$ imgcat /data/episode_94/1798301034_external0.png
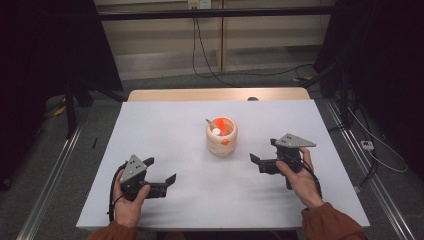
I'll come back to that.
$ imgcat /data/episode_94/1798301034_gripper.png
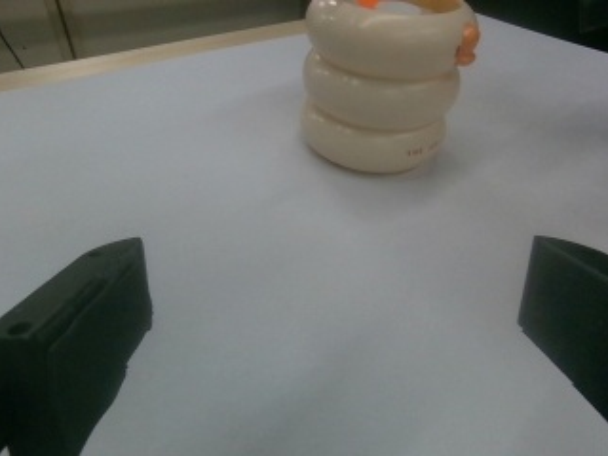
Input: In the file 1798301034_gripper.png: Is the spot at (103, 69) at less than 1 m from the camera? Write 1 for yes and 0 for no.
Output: 1
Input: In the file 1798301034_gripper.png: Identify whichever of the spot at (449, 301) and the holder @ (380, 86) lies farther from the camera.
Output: the holder @ (380, 86)
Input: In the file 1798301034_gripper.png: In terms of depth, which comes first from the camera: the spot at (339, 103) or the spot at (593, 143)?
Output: the spot at (339, 103)
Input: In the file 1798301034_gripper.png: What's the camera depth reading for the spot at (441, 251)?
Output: 0.229 m
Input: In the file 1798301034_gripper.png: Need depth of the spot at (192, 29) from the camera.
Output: 1.517 m
